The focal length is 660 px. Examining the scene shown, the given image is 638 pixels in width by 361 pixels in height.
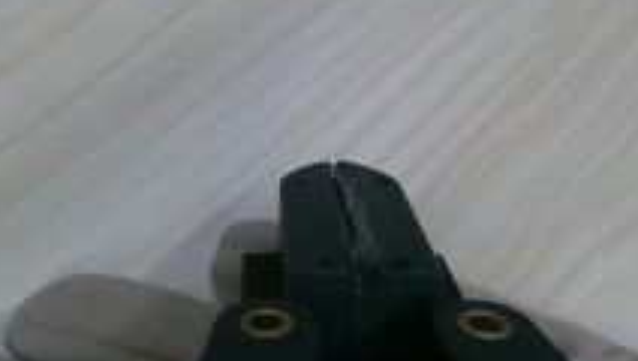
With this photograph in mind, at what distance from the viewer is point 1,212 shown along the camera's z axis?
0.380ft

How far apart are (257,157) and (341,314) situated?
0.053 meters

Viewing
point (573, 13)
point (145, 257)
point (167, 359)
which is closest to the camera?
point (167, 359)

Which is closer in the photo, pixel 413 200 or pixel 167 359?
pixel 167 359

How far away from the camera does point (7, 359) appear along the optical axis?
0.085m

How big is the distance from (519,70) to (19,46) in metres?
0.105

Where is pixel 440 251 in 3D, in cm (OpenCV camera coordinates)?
(2.2, 1.3, 12.2)

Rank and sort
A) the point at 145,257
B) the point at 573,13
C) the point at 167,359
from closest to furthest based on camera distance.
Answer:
the point at 167,359, the point at 145,257, the point at 573,13

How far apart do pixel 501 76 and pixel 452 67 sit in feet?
0.034

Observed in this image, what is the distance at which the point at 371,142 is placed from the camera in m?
0.130

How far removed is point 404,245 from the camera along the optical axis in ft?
0.274

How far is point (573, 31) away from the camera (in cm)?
14.7

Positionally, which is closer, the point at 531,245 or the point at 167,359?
the point at 167,359

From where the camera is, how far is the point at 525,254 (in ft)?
0.406

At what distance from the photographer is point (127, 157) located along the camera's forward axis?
0.123 meters

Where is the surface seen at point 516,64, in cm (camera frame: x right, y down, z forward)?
(4.2, -2.5, 14.2)

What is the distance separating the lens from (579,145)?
0.135 meters

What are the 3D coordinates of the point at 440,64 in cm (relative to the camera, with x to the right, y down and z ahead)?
(2.5, -2.4, 13.9)

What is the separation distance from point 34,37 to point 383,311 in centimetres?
9.7

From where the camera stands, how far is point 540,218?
0.127 metres

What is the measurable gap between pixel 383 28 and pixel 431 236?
4.8 centimetres

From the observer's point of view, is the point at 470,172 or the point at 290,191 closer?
the point at 290,191
